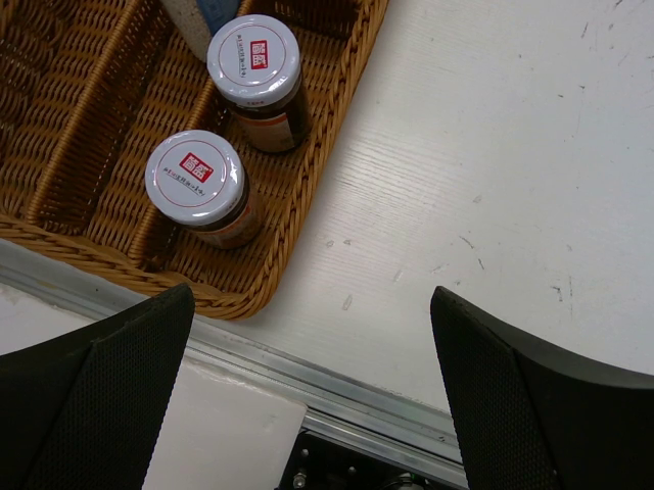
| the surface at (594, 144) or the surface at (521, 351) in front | surface at (521, 351) |
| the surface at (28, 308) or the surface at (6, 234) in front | surface at (6, 234) |
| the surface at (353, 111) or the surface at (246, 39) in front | surface at (246, 39) |
